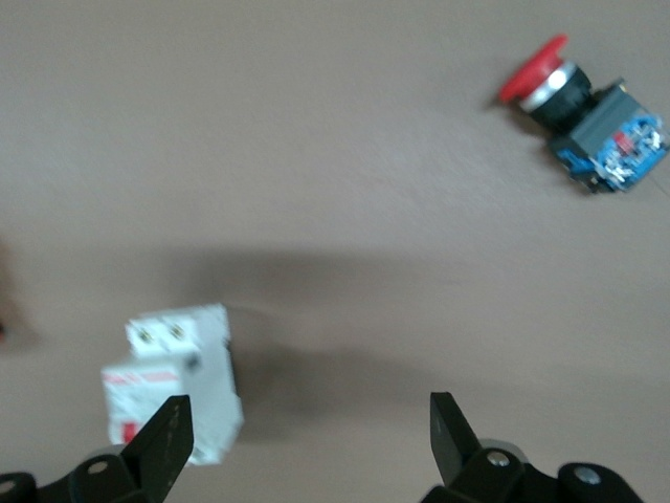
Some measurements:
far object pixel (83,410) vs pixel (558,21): pixel (83,410)
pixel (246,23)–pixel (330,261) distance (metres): 0.143
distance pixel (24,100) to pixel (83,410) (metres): 0.195
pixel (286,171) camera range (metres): 0.233
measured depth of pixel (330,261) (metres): 0.236
